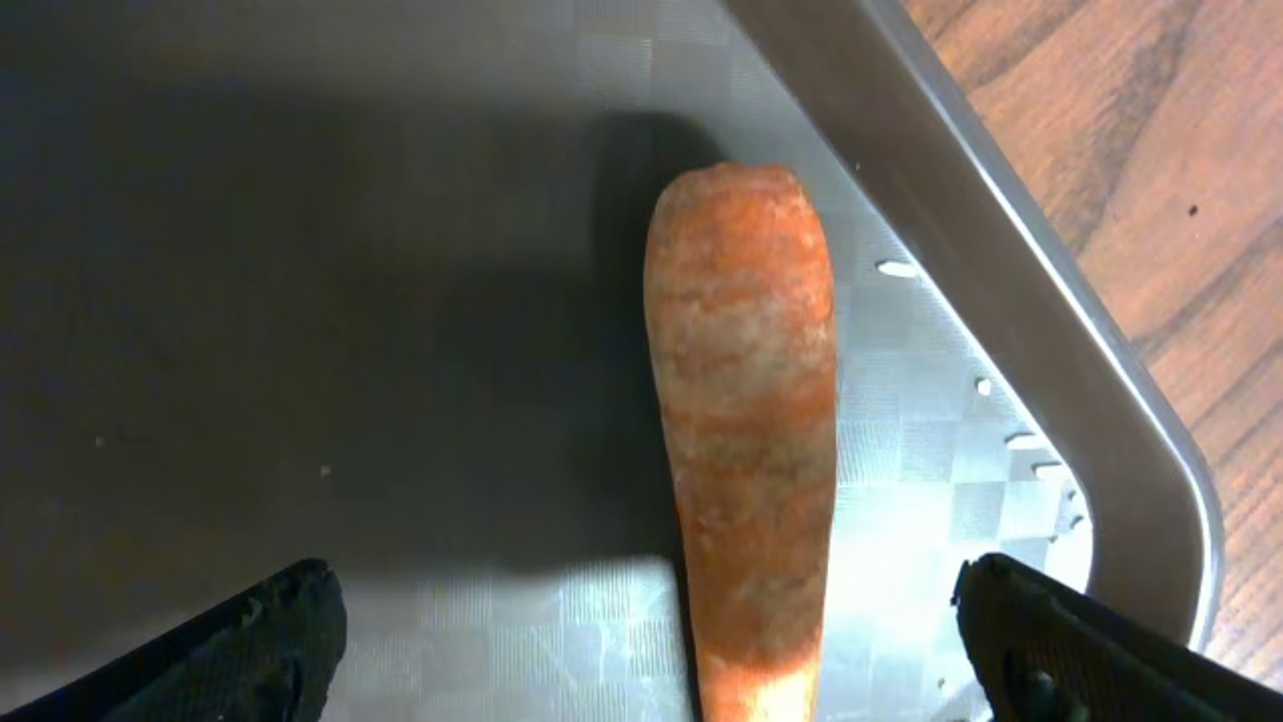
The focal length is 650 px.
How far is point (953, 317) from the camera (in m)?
0.118
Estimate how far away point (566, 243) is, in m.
0.104
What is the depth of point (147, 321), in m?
0.097
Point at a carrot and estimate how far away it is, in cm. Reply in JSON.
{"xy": [736, 253], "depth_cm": 8.4}
